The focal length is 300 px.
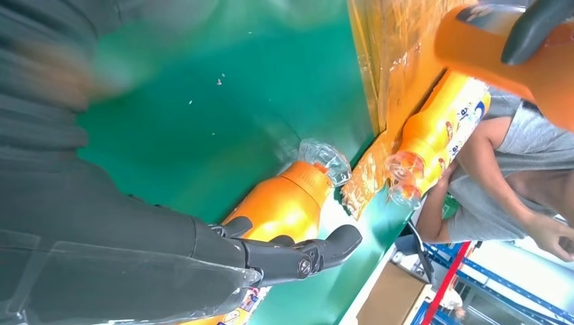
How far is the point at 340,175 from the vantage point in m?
0.320

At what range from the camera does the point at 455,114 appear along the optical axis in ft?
1.762

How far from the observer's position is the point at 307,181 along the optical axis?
0.298 m

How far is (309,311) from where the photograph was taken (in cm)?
59.8

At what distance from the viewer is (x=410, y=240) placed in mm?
859

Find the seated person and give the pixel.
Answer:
(521,156)

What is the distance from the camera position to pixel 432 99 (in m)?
0.542

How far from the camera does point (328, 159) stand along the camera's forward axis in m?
0.317
